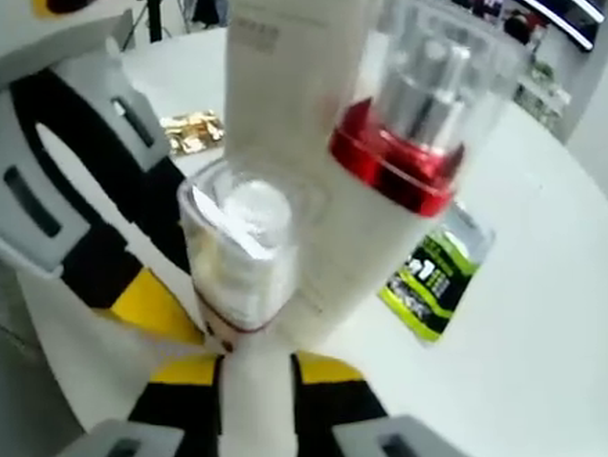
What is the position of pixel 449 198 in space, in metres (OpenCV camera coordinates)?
(0.039, -0.008, 0.069)

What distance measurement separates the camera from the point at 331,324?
12.9 centimetres

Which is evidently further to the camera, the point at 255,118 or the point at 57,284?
the point at 57,284

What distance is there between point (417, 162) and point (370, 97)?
2.3 cm

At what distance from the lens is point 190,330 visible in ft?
0.329

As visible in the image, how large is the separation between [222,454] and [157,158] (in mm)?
146

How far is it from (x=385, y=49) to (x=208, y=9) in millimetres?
3569

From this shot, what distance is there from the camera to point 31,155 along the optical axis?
0.056 m

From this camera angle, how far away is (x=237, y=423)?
12.3 centimetres

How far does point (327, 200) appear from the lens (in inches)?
3.33

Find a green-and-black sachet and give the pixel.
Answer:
(434, 270)

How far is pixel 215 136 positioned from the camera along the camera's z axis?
10.20 inches

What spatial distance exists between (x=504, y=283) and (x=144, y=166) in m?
0.290

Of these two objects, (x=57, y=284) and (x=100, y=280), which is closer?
(x=100, y=280)

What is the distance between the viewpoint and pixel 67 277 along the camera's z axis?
6.5 centimetres

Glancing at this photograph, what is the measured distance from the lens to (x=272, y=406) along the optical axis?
13.3 centimetres

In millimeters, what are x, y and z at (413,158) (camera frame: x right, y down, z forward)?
(27, -16, 65)

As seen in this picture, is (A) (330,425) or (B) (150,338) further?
(B) (150,338)
